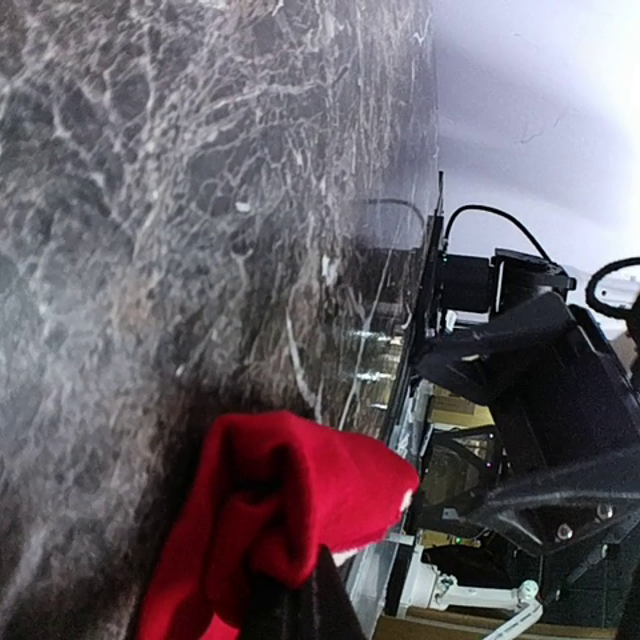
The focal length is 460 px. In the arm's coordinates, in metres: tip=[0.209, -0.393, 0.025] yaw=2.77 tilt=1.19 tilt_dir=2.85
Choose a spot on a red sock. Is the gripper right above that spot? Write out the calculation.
Red sock: pixel (274, 514)
Going straight down, the gripper lands at: (227, 538)
Gap right in the picture ~ -0.010 m, ignoring height (the point only appears right of the landing spot because of the viewpoint)
Gap up in the picture ~ 0.022 m
Picture right, in the arm's axes = (cos(yaw), sin(yaw)) = (cos(2.77), sin(2.77)) = (-0.932, 0.363)
Picture up, in the arm's axes = (-sin(yaw), cos(yaw)) = (-0.363, -0.932)
Move = gap right * picture right + gap up * picture up = -0.010 * (-0.932, 0.363) + 0.022 * (-0.363, -0.932) = (0.001, -0.024) m
New position = tip + move = (0.209, -0.393) + (0.001, -0.024) = (0.210, -0.417) m
Length of the move = sqrt(0.001**2 + (-0.024)**2) = 0.024 m
Lined up (within 0.02 m)? 0.024 >= 0.02, so no
